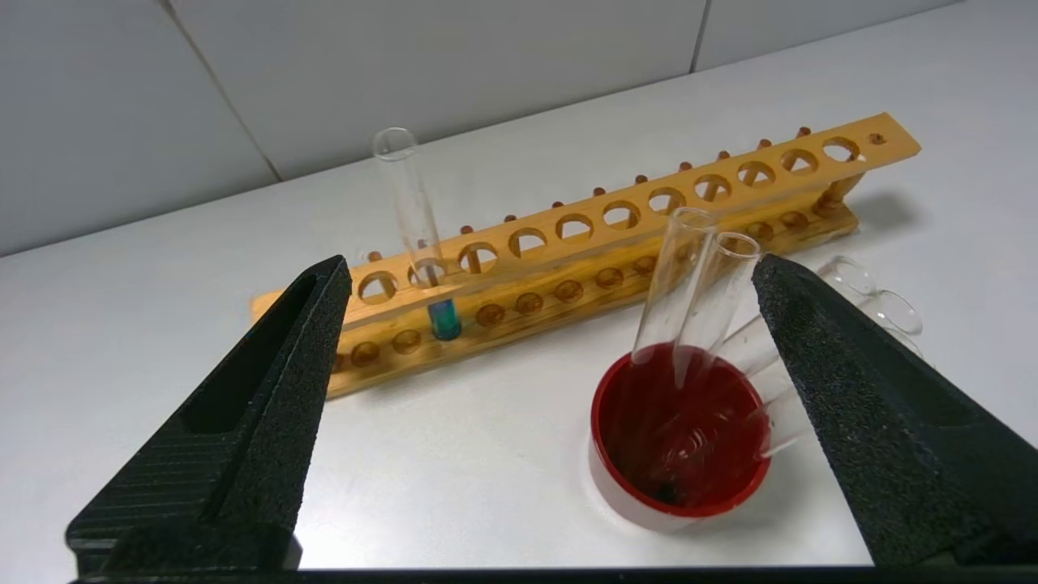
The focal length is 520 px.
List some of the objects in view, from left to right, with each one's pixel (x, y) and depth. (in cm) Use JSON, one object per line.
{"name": "glass test tube", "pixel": [396, 149], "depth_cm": 21.9}
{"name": "wooden test tube rack", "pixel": [515, 279], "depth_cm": 37.4}
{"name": "red cup", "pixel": [625, 397], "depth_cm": 26.5}
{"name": "glass test tube", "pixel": [689, 231], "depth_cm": 20.6}
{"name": "glass test tube", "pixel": [726, 268], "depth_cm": 20.6}

